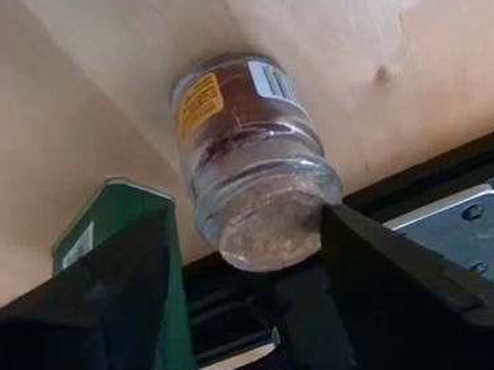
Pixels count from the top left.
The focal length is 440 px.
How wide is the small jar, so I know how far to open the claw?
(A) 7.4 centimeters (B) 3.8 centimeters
B
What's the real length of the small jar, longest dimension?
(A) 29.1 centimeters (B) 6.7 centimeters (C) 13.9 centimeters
B
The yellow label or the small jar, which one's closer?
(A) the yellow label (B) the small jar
B
